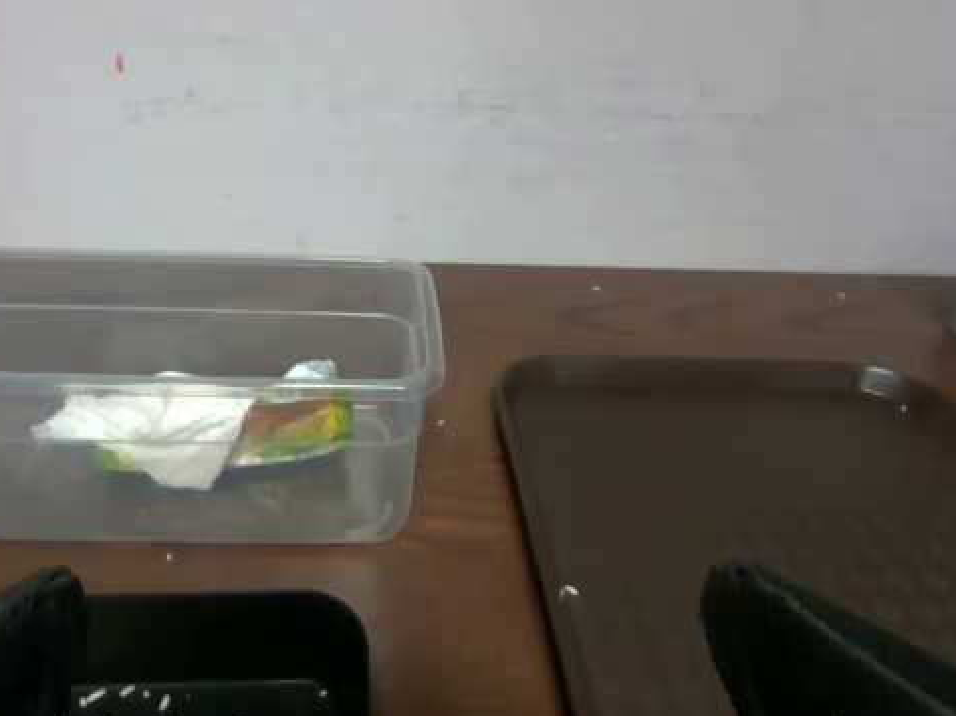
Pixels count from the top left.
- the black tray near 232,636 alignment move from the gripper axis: 2 inches left, 5 inches down
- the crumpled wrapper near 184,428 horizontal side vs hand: left
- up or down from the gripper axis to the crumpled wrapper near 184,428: down
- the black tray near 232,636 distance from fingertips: 7 inches
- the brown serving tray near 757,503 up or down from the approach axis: down
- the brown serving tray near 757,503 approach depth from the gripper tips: 8 inches
